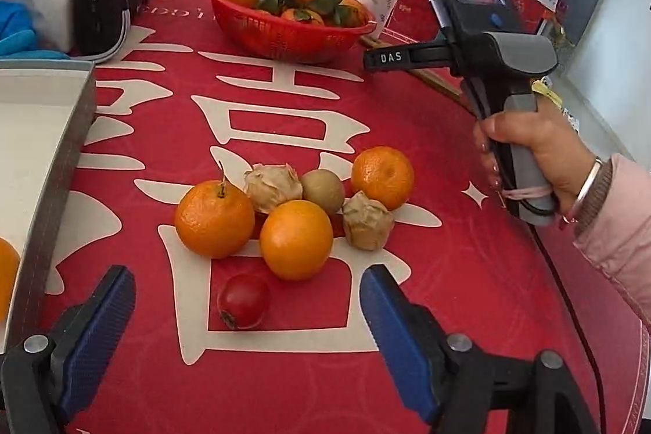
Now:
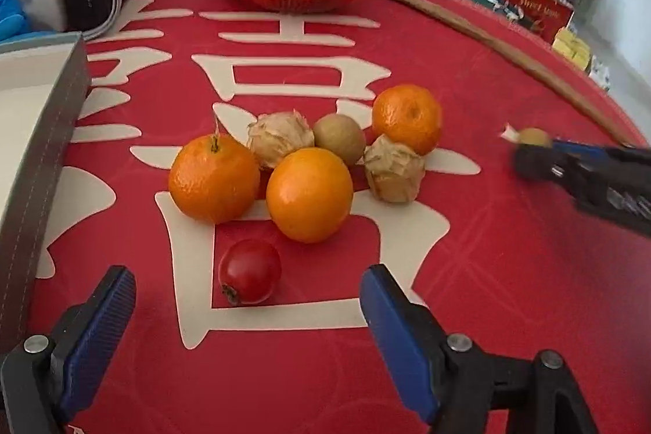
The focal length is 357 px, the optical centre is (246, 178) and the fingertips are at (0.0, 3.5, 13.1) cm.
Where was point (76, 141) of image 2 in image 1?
[82, 167]
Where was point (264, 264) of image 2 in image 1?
[256, 296]
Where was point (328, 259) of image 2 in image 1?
[309, 295]
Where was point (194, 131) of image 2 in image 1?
[194, 170]
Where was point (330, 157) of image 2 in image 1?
[316, 209]
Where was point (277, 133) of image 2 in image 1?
[272, 184]
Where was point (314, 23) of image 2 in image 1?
[304, 73]
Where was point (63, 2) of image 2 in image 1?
[72, 22]
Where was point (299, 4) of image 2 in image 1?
[293, 55]
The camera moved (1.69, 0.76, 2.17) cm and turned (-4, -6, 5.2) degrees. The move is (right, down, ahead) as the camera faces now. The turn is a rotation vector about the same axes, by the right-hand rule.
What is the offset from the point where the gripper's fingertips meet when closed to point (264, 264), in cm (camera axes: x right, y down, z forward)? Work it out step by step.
Match in image 1: (256, 296)
Lens distortion: small
Without the rotation = (256, 296) rotated by (4, 6, -5.2) degrees = (303, 267)
Parallax in x = 303 - 264 = 39 px
Pixels from centre = 303 - 246 = 57 px
Depth = (focal length · move right - pixels from centre · move ahead) / parallax = (357 · 1.69 - 57 · 2.17) / 39 = (603.33 - 123.69) / 39 = 479.64 / 39 = 12.3 cm
Right of the camera = (x - centre x) · depth / focal length = (264 - 246) · 12.3 / 357 = 0.6 cm
Down from the camera = (y - centre y) · depth / focal length = (264 - 178) · 12.3 / 357 = 3.0 cm
From the fingertips = (right, down, depth) - fingertips = (0.6, 3.0, 12.3) - (0.0, 3.5, 13.1) = (0.6, -0.5, -0.8) cm
Would closing now pinch that exact spot? yes
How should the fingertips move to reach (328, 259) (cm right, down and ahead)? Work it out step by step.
Match in image 1: (309, 295)
Lens distortion: small
Without the rotation = (309, 295) rotated by (4, 6, -5.2) degrees = (356, 263)
Parallax in x = 356 - 328 = 28 px
Pixels from centre = 356 - 246 = 110 px
Depth = (focal length · move right - pixels from centre · move ahead) / parallax = (357 · 1.69 - 110 · 2.17) / 28 = (603.33 - 238.7) / 28 = 364.63 / 28 = 13.0 cm
Right of the camera = (x - centre x) · depth / focal length = (328 - 246) · 13.0 / 357 = 3.0 cm
Down from the camera = (y - centre y) · depth / focal length = (259 - 178) · 13.0 / 357 = 2.9 cm
From the fingertips = (right, down, depth) - fingertips = (3.0, 2.9, 13.0) - (0.0, 3.5, 13.1) = (3.0, -0.6, -0.1) cm
Would closing now pinch that exact spot? maybe
